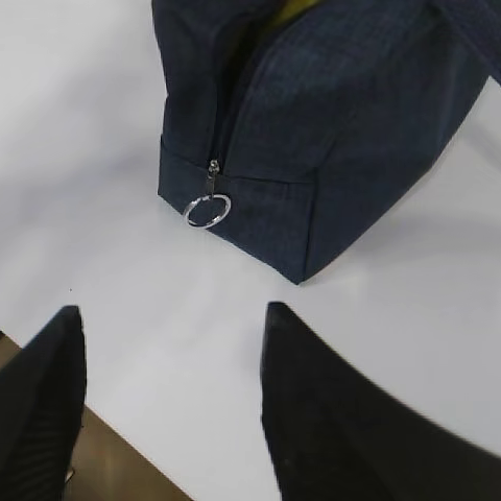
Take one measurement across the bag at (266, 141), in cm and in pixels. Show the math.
True span: about 16.2 cm
Endpoints: (161, 141), (447, 141)
Apparent span = 447 - 161 = 286 px
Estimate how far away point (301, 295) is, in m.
0.34
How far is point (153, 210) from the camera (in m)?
0.39
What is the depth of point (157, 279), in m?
0.36
